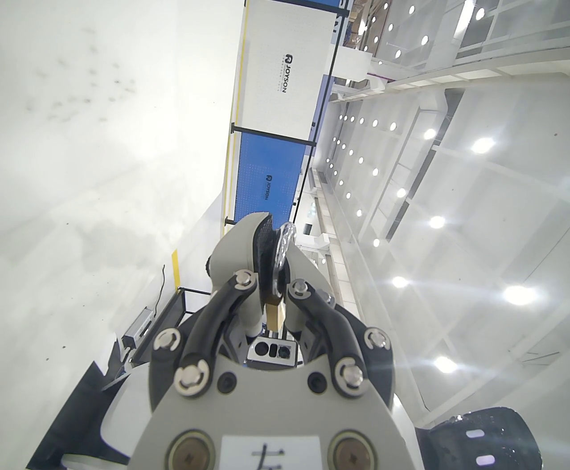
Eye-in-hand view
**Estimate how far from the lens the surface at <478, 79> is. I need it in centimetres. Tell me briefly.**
From the lens, the surface at <478, 79> is about 544.2 cm away.

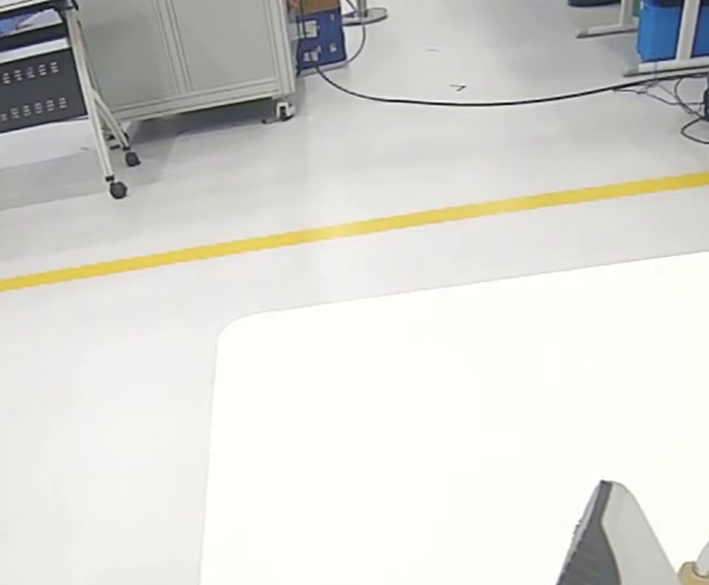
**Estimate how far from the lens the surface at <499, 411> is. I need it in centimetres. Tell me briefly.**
From the lens, the surface at <499, 411> is about 41.0 cm away.

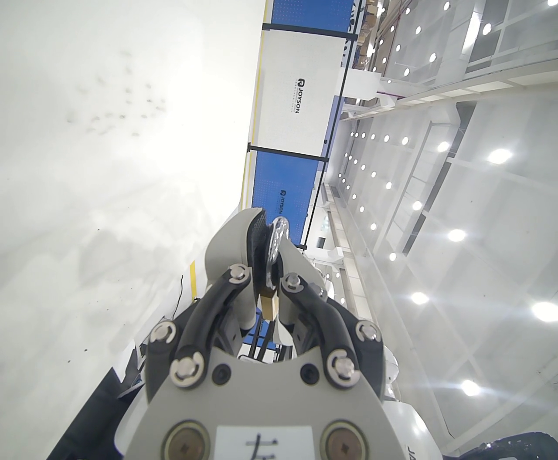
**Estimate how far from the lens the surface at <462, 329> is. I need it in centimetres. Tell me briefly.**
From the lens, the surface at <462, 329> is about 516.4 cm away.

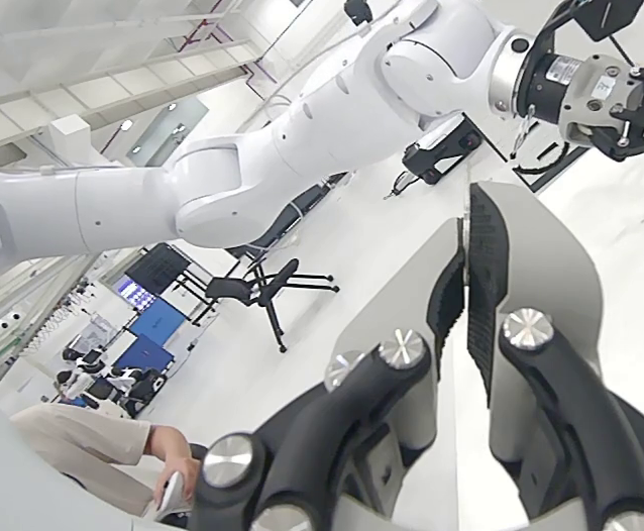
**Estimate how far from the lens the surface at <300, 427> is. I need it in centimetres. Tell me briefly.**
From the lens, the surface at <300, 427> is about 7.6 cm away.

